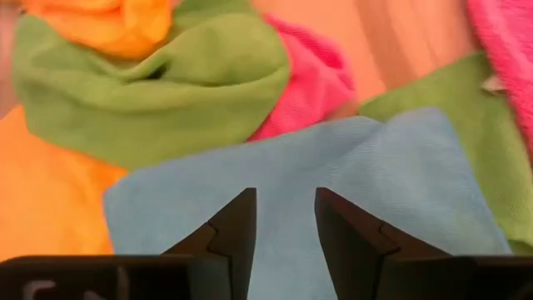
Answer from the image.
What forward advance puts the fingertips level with the orange cloth near (119, 26)? [centimetres] A rough figure will do. Tell me briefly. 22 centimetres more.
Self-check: in my camera frame, up or down to aim at the orange cloth near (119, 26)? Tell me briefly. Up, in the camera frame.
Quick one: fingertip distance to the blue towel near (393, 165)? [centimetres] A rough figure will do. Tell me briefly. Close to 11 centimetres.
Should the jaws be shifted right to match up with the orange cloth near (119, 26)? Reply YES or NO. NO
